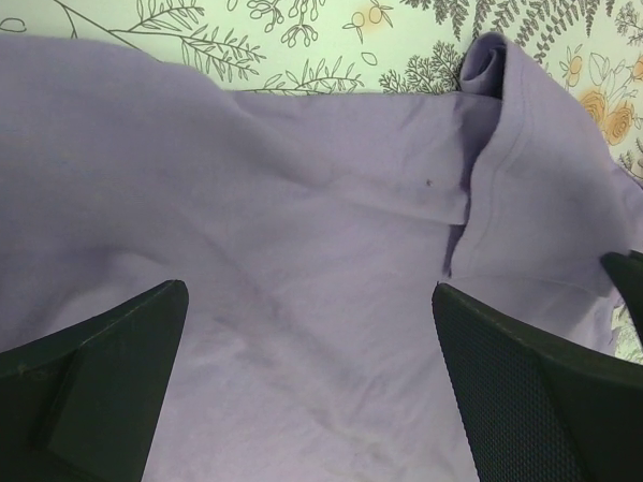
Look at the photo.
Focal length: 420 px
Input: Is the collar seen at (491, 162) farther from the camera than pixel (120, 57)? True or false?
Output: true
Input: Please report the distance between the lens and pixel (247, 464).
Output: about 24.3 centimeters
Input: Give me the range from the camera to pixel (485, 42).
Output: about 21.3 centimeters
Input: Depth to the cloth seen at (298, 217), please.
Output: about 20.1 centimeters
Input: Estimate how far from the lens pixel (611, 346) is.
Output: about 43.3 centimeters
